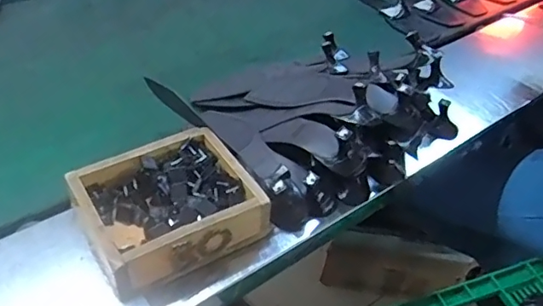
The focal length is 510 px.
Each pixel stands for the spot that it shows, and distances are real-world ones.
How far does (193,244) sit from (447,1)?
0.90 meters

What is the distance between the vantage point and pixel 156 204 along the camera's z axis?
0.59 meters

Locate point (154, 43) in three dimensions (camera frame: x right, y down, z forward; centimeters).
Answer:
(-21.1, -19.7, 92.7)

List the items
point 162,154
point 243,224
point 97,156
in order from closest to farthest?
point 243,224 → point 162,154 → point 97,156

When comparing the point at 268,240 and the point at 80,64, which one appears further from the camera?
the point at 80,64

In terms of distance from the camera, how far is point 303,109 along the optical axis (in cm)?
69.8

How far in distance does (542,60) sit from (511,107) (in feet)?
0.60

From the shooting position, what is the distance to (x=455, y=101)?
0.82m

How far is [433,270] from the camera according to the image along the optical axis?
1.33m

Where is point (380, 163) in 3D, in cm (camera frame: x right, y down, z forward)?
(14.5, 1.4, 68.4)

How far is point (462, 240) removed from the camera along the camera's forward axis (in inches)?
39.83

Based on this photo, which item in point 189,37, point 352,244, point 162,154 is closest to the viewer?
point 162,154

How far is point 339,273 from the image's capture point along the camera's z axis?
57.23 inches

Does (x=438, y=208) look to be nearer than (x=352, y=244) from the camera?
Yes

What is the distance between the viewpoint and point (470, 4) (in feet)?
3.76

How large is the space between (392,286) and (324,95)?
2.862 feet

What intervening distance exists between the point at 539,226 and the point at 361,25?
1.586 feet

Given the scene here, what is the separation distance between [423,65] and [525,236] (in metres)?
0.35

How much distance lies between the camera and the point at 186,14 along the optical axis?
1.02 metres

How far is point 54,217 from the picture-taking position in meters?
0.60

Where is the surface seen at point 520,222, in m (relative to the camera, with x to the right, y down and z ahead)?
(0.414, 0.115, 0.859)

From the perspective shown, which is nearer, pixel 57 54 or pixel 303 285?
pixel 57 54

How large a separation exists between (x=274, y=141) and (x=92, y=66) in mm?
398
